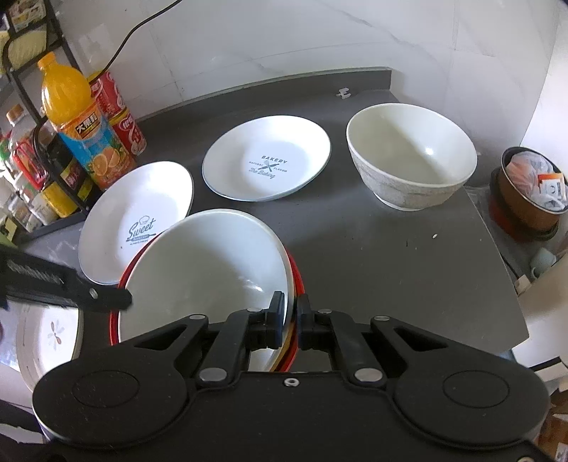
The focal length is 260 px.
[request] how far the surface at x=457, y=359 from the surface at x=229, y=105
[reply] About 52.5 cm, straight-line.
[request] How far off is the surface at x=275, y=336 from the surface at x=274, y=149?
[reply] Just about 32.7 cm.
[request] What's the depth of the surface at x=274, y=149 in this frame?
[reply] About 37.8 cm from the camera.
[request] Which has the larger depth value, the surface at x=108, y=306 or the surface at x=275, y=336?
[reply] The surface at x=108, y=306, it's more distant.
